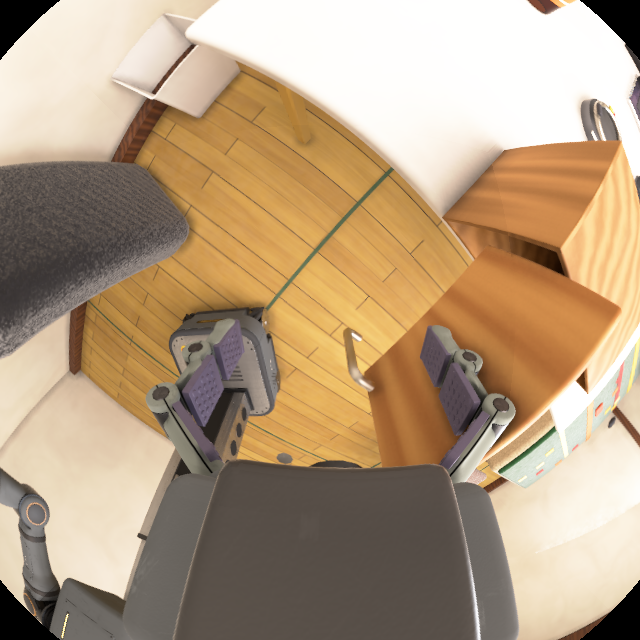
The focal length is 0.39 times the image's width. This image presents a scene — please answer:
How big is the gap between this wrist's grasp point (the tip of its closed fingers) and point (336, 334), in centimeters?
100.5

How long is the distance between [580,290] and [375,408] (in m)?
0.158

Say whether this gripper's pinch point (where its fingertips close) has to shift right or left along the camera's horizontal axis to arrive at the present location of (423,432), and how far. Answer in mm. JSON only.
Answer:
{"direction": "right", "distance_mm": 52}

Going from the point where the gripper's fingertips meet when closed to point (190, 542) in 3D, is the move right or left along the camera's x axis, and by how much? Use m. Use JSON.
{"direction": "left", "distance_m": 0.032}

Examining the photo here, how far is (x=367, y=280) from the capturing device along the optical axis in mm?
1024

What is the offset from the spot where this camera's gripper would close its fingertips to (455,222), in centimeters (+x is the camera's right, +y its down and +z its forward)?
(12.5, -10.6, 6.5)

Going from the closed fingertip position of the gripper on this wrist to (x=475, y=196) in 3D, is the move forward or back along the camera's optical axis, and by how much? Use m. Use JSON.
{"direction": "forward", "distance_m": 0.050}

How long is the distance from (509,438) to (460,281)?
0.422ft

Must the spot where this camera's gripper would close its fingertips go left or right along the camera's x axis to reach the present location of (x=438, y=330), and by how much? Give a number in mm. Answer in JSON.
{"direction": "right", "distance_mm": 56}

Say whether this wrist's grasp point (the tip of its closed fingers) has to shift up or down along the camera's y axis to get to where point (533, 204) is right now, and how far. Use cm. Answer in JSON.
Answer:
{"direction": "up", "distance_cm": 9.1}

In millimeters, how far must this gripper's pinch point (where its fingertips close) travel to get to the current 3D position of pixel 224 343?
59

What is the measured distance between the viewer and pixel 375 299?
106.2cm

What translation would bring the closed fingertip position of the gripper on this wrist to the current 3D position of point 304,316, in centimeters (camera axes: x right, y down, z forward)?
(-7.6, -2.6, 96.2)

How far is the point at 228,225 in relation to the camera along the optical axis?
3.022ft

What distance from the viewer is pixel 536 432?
1197mm

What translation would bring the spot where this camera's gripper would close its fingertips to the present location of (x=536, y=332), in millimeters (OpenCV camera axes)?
(105, -4, -45)

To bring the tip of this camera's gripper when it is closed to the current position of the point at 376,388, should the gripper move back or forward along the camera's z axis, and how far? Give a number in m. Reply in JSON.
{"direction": "forward", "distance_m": 0.050}

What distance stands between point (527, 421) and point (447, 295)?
122 millimetres

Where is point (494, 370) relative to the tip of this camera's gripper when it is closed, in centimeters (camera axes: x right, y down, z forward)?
(8.6, 1.6, -3.1)

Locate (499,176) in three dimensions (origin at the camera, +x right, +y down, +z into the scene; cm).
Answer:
(17.4, -13.9, 16.8)
